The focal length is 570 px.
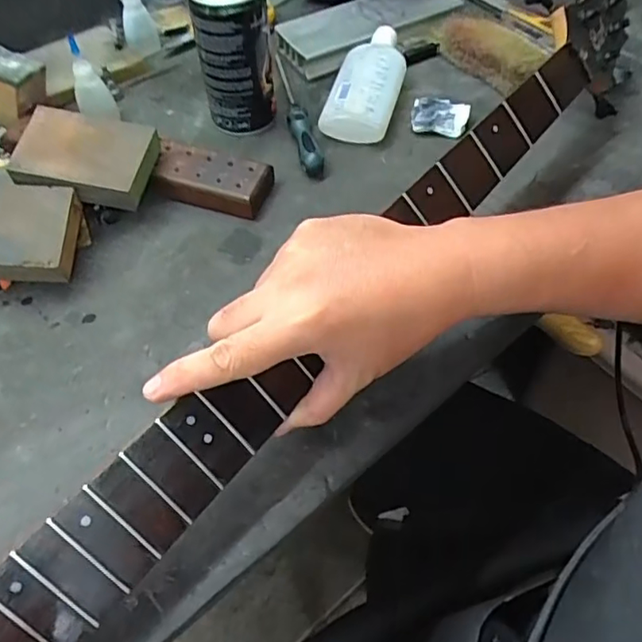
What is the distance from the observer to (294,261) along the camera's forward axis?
1.041 feet

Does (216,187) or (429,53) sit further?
(429,53)

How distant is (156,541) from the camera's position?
30.2 cm

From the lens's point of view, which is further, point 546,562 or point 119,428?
point 546,562

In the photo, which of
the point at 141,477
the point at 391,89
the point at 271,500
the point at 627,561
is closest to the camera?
the point at 627,561

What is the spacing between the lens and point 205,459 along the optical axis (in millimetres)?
315

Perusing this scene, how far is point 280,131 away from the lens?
542 mm

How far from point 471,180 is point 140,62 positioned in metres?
0.406

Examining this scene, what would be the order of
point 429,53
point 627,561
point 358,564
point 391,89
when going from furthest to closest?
point 358,564 → point 429,53 → point 391,89 → point 627,561

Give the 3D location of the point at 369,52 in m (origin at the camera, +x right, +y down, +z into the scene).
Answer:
(0.048, -0.263, 0.559)

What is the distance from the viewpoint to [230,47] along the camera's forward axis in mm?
484

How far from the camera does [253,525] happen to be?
1.111ft

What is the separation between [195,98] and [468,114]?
0.906 feet

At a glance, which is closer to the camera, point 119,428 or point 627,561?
point 627,561

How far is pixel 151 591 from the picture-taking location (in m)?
0.317

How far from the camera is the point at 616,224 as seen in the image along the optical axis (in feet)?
1.176

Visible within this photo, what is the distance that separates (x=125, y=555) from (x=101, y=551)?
1.3 cm

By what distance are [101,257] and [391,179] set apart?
0.846 ft

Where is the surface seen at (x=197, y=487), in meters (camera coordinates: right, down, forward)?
(-0.068, 0.091, 0.312)

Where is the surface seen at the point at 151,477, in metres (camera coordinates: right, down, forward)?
(-0.090, 0.083, 0.302)

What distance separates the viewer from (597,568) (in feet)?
1.057

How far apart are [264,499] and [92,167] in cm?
29.2

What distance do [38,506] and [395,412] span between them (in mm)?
230
